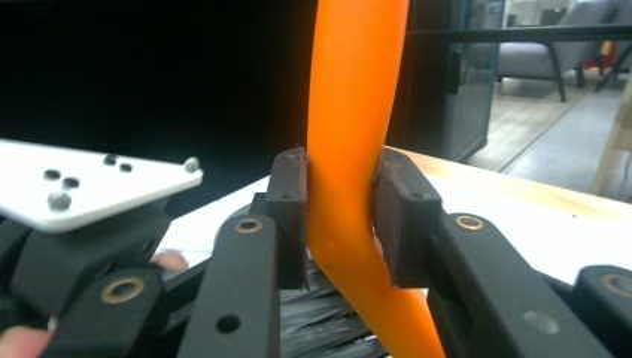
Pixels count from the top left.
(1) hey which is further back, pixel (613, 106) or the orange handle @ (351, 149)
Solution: Farther: pixel (613, 106)
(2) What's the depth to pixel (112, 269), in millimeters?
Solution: Pixel (112, 269) sits about 131 mm away.
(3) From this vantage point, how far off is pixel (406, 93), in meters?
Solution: I'd say 1.386 m.
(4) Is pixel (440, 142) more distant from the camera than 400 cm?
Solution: nope
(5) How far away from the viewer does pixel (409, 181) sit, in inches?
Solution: I'd estimate 3.3 in.
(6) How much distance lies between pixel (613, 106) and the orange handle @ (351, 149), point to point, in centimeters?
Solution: ~357.3 cm
